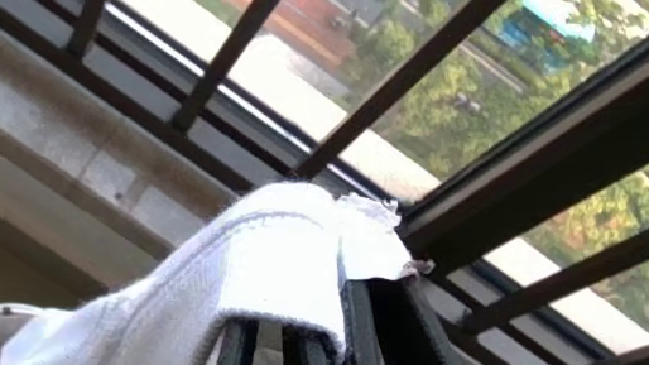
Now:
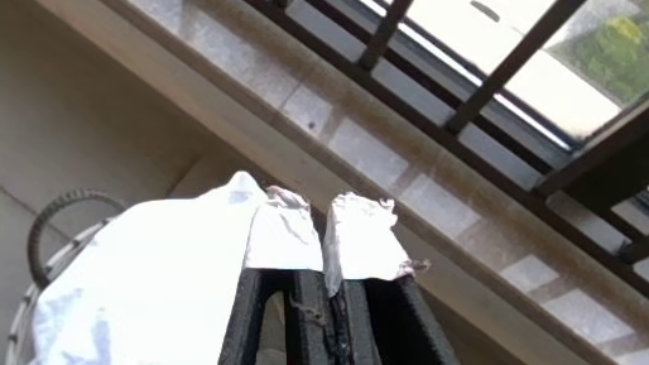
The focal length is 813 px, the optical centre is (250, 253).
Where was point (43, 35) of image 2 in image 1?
out of view
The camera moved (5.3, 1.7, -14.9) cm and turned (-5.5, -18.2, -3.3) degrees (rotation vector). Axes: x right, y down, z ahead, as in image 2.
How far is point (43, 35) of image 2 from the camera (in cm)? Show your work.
In image 1: out of view, so can't triangulate
Depth ≈ 107.2 cm
